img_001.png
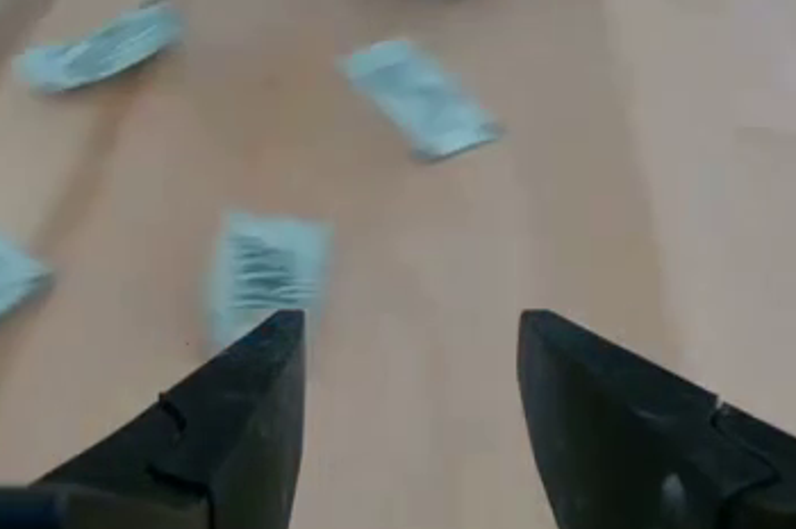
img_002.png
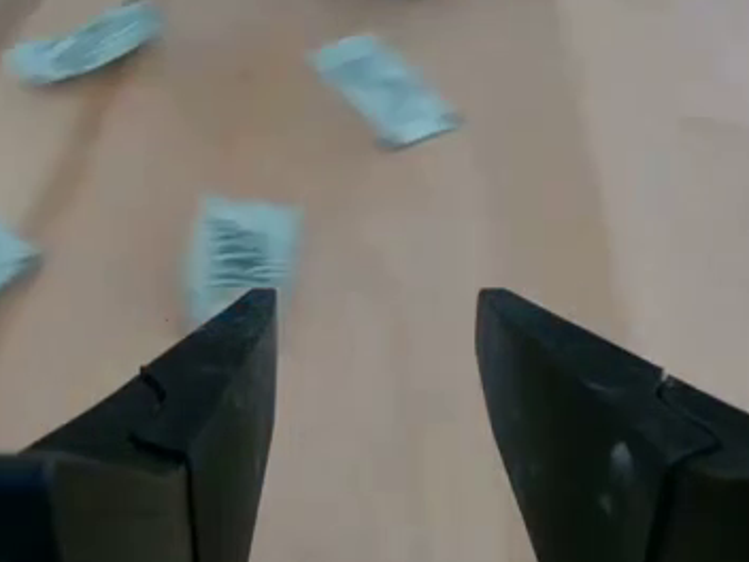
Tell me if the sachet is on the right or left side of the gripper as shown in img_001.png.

Left

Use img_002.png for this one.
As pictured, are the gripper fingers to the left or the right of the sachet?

Right

